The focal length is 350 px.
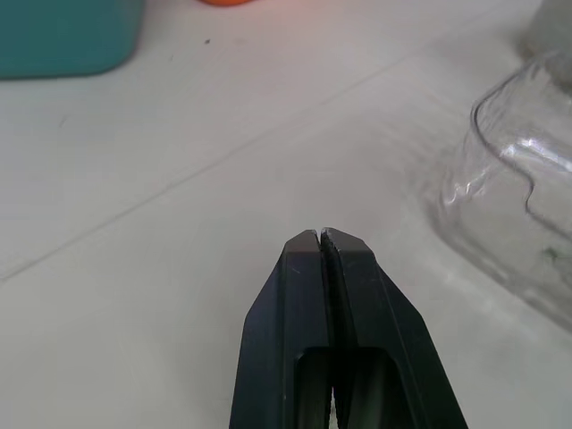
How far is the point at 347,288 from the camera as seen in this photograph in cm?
6.6

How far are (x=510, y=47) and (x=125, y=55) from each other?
387 millimetres

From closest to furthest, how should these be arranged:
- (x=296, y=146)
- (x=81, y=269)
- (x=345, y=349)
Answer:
(x=345, y=349) → (x=81, y=269) → (x=296, y=146)

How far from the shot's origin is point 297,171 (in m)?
0.250

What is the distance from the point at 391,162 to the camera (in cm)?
26.0

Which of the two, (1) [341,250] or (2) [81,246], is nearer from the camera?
(1) [341,250]

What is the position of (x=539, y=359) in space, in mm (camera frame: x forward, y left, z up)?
(176, -128, -74)

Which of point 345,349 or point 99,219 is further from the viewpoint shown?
point 99,219

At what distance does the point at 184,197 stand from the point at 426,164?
176 mm

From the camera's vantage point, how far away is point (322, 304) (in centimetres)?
6.3

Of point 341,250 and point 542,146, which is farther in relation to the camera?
point 542,146

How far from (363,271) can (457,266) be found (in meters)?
0.164

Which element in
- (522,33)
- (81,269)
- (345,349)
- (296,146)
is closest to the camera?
(345,349)

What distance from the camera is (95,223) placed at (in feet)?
0.705

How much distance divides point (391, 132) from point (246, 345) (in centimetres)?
25.3

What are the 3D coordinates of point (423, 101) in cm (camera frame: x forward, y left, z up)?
(30.8, -11.9, 9.9)

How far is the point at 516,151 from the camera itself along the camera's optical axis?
27.4cm

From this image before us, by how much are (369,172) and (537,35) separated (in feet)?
0.843

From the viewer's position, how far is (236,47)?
13.77 inches

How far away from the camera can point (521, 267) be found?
211mm

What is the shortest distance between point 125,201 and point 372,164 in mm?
172

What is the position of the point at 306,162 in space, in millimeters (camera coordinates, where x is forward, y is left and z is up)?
(257, -13, 37)

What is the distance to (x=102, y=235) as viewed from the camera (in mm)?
210
